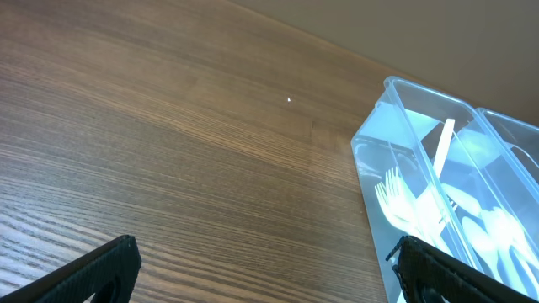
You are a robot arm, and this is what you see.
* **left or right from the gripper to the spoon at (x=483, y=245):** right
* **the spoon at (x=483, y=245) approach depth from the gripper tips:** 170 millimetres
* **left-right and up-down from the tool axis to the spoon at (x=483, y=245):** 255 millimetres to the right, then 169 millimetres down
